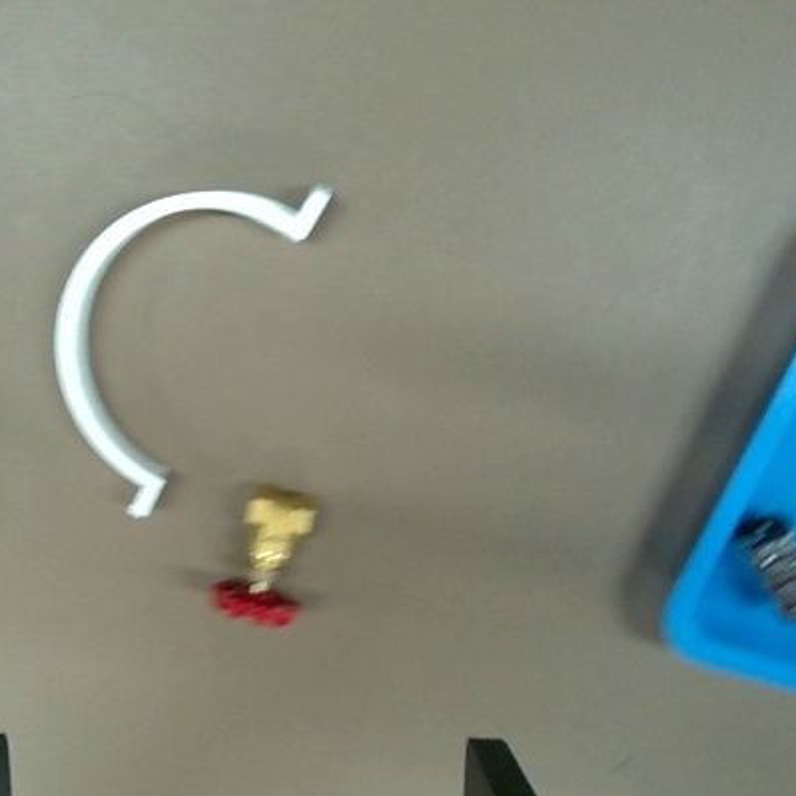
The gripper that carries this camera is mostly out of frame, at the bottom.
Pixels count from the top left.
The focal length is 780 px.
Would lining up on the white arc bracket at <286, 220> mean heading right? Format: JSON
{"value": true}

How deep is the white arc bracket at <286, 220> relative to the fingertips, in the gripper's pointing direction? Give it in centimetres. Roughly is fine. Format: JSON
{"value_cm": 23}

